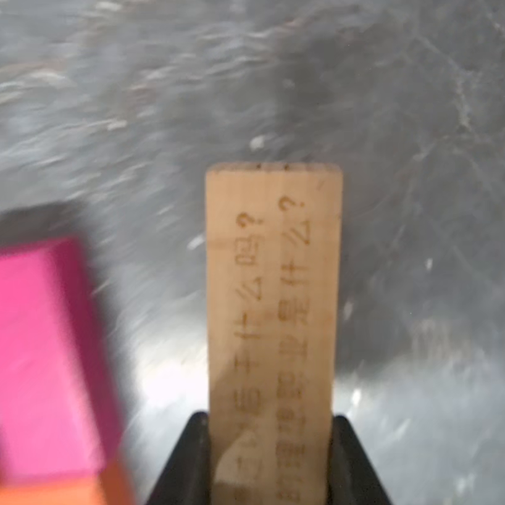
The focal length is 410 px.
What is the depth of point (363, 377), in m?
0.12
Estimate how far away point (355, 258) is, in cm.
11.2
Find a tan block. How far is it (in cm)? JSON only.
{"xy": [273, 326], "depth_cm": 7.7}
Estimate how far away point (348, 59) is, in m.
0.10
